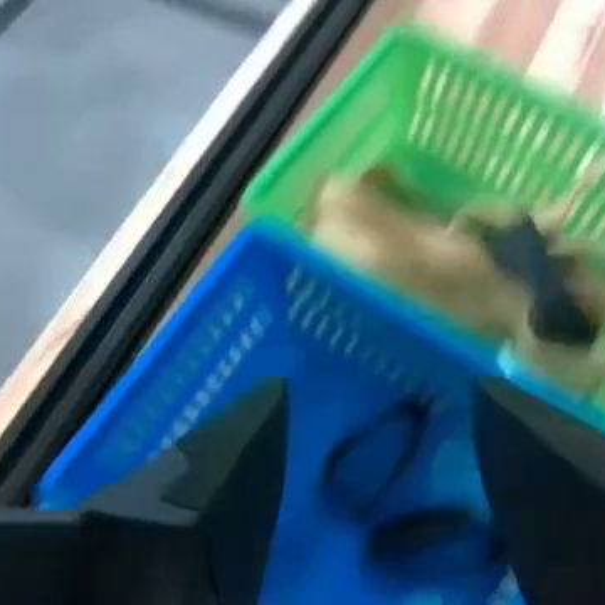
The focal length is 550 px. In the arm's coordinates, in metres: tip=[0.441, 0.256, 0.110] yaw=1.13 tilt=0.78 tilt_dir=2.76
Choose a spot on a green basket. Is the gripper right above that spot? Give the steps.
Green basket: at (431, 110)
Going straight down, the gripper lands at: (380, 474)
Gap right in the picture ≈ 0.030 m
Gap up in the picture ≈ 0.160 m
Picture right, in the arm's axes = (cos(yaw), sin(yaw)) = (cos(1.13), sin(1.13)) = (0.427, 0.904)
Picture up, in the arm's axes = (-sin(yaw), cos(yaw)) = (-0.904, 0.427)
Move = gap right × picture right + gap up × picture up = 0.030 × (0.427, 0.904) + 0.160 × (-0.904, 0.427) = (-0.132, 0.095) m
New position = tip + move = (0.441, 0.256) + (-0.132, 0.095) = (0.309, 0.351) m
Length of the move = √((-0.132)² + 0.095²) = 0.163 m
Lined up (within 0.02 m)? 0.163 ≥ 0.02, so no
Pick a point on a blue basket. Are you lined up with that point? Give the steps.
Blue basket: at (283, 316)
Going straight down, the gripper lands at: (380, 474)
Gap right in the picture ≈ -0.038 m
Gap up in the picture ≈ 0.063 m
Picture right, in the arm's axes = (cos(yaw), sin(yaw)) = (cos(1.13), sin(1.13)) = (0.427, 0.904)
Picture up, in the arm's axes = (-sin(yaw), cos(yaw)) = (-0.904, 0.427)
Move = gap right × picture right + gap up × picture up = -0.038 × (0.427, 0.904) + 0.063 × (-0.904, 0.427) = (-0.073, -0.007) m
New position = tip + move = (0.441, 0.256) + (-0.073, -0.007) = (0.368, 0.249) m
Length of the move = √((-0.073)² + (-0.007)²) = 0.073 m
Lined up (within 0.02 m)? 0.073 ≥ 0.02, so no
